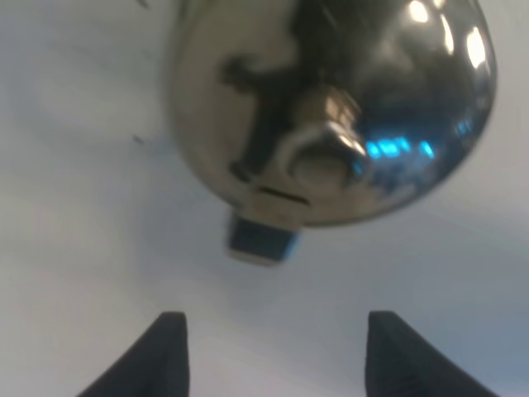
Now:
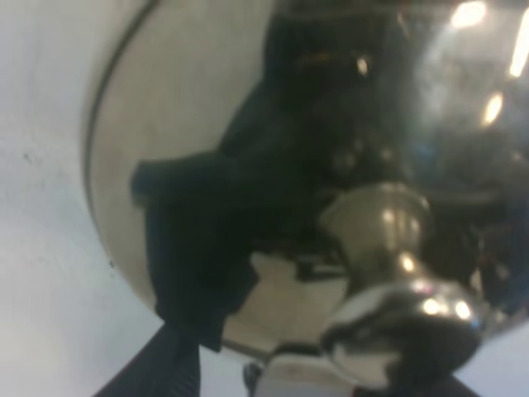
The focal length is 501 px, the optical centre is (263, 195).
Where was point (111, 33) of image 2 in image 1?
out of view
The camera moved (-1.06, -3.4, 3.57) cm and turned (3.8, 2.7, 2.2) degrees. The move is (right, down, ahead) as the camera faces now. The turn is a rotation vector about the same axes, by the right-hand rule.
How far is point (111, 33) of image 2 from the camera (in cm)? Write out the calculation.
Match in image 1: out of view, so can't triangulate
Depth ≈ 15.2 cm
